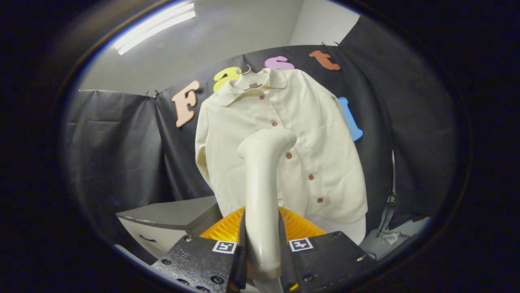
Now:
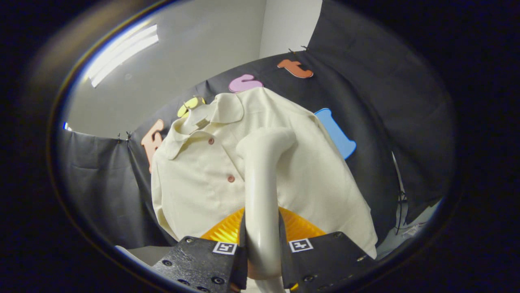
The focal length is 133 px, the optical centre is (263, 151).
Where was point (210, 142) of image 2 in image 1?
[261, 98]
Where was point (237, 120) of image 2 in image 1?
[282, 88]
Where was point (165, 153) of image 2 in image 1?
[218, 102]
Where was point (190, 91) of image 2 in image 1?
[227, 62]
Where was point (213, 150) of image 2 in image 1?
[262, 103]
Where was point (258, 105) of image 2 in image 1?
[297, 81]
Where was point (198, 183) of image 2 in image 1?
[247, 124]
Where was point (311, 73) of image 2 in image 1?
[338, 67]
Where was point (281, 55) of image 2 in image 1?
[314, 46]
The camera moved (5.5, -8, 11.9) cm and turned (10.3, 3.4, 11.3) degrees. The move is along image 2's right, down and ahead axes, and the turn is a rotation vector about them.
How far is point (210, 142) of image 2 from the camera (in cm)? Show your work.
In image 1: (261, 98)
Lens distortion: too large to triangulate
Depth by eye ≈ 26.1 cm
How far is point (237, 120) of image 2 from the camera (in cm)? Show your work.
In image 1: (282, 88)
Lens distortion: too large to triangulate
Depth by eye ≈ 27.9 cm
